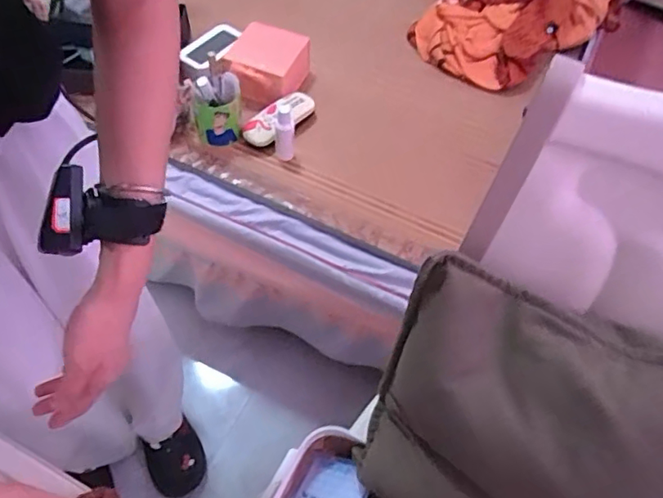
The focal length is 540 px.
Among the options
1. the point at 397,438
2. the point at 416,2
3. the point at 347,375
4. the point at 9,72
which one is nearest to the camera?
the point at 9,72

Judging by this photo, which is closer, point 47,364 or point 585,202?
point 585,202

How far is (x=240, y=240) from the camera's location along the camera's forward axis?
937 mm

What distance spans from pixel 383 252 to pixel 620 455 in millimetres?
473

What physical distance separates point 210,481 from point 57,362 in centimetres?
53.1

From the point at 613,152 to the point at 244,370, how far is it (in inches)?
36.17

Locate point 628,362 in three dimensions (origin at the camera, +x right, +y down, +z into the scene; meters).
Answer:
(0.264, 0.104, 0.487)

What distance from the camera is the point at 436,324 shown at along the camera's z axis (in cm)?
54.5

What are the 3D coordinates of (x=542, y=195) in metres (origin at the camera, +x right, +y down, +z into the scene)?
(0.197, -0.048, 0.525)

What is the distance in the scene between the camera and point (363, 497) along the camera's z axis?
0.635m

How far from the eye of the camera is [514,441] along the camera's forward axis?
1.652ft

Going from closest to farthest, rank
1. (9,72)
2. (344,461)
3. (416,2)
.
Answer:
1. (9,72)
2. (344,461)
3. (416,2)

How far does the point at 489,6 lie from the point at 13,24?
40.27 inches

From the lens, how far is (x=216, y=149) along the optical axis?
3.220 feet

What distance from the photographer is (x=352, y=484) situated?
66.3cm

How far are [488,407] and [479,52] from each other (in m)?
0.878

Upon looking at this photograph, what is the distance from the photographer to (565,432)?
19.12 inches

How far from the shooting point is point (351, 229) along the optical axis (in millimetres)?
903

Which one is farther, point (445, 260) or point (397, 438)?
point (397, 438)

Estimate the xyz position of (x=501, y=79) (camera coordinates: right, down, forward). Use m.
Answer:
(0.337, -0.332, 1.130)

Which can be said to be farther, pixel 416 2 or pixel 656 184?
pixel 416 2

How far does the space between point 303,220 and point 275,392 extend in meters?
0.457

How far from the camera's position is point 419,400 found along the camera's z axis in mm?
574
